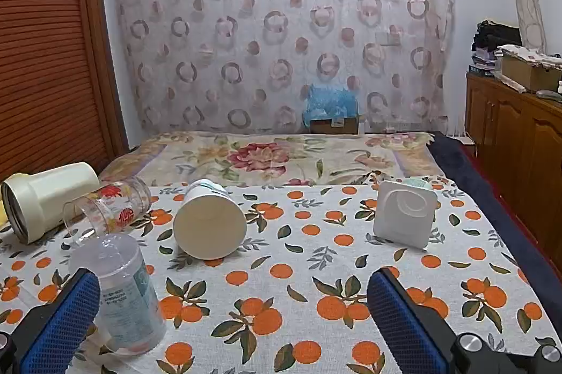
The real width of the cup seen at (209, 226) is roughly 69 millimetres.
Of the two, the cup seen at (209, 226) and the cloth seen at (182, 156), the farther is the cloth.
